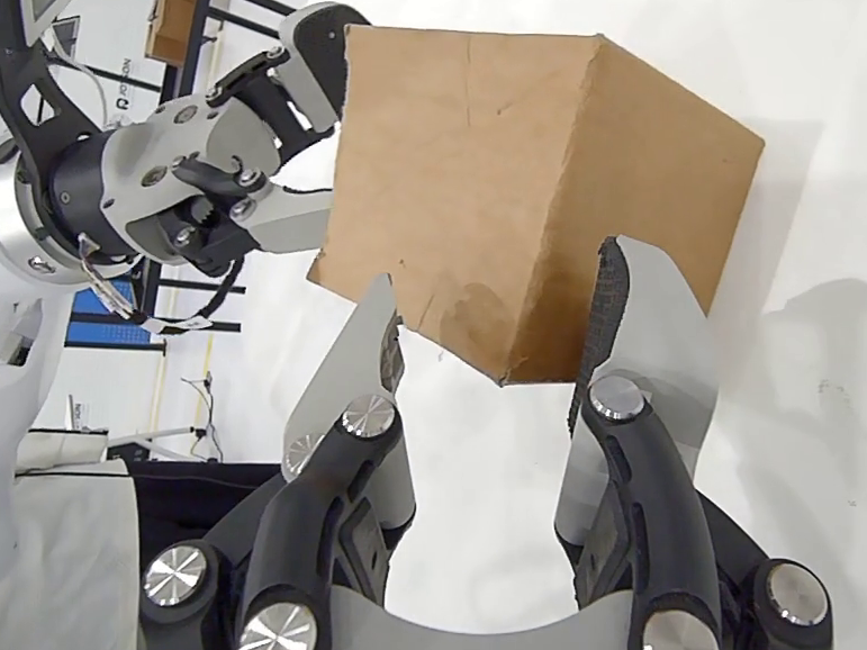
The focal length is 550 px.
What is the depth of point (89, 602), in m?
0.632
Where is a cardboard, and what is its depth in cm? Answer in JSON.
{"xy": [486, 165], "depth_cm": 13.2}
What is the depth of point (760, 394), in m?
0.158
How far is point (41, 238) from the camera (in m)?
0.229
